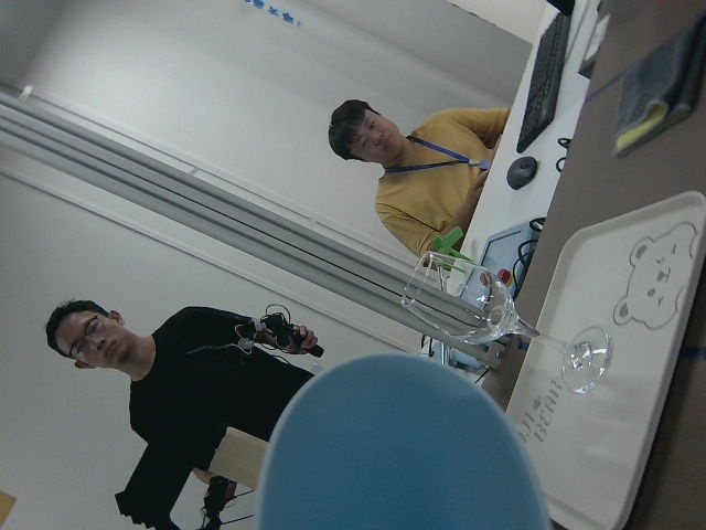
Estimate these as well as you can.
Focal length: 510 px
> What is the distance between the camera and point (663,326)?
About 43.8 cm from the camera.
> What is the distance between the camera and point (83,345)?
About 142.3 cm from the camera.
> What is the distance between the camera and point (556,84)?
About 121.2 cm from the camera.
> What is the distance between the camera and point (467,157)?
About 170.6 cm from the camera.
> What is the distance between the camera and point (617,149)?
About 63.4 cm from the camera.
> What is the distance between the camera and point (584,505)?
About 43.5 cm from the camera.
